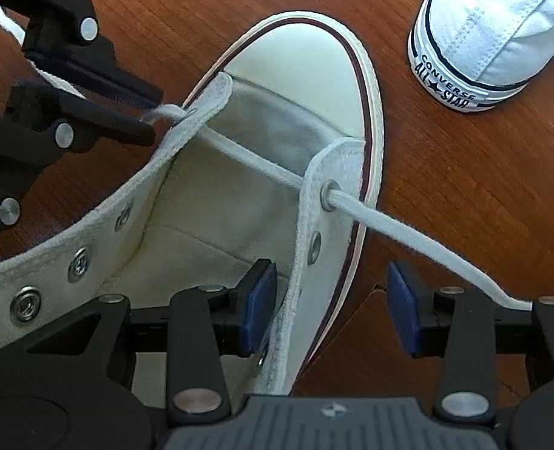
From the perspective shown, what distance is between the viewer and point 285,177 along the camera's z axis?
161 millimetres

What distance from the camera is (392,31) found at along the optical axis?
0.216 metres

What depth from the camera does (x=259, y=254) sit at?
166mm

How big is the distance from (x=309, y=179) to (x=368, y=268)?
0.221 ft

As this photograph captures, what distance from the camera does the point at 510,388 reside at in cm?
17.5

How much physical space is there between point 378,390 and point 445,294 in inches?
4.09

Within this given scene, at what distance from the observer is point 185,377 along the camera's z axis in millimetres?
67

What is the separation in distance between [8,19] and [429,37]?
0.225 m

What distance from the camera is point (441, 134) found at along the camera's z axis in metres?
0.207

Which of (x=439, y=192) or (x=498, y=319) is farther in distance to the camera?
(x=439, y=192)

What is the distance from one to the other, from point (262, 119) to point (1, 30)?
0.170 metres

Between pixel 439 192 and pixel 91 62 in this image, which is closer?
pixel 91 62

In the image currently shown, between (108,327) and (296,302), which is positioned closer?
(108,327)

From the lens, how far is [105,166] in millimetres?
192

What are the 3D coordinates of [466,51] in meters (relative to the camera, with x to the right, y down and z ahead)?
(0.079, -0.071, 0.168)

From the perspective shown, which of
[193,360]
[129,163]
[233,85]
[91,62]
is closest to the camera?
[193,360]

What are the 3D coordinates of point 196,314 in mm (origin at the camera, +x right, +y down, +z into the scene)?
(-16, 18, 88)

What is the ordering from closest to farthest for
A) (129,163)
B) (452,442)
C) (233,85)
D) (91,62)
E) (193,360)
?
(452,442) < (193,360) < (91,62) < (233,85) < (129,163)

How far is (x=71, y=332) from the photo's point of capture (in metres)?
0.081

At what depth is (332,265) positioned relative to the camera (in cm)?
15.9

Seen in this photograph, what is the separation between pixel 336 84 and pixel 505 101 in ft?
0.369

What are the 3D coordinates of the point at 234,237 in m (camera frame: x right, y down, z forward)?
(-0.016, 0.005, 0.167)
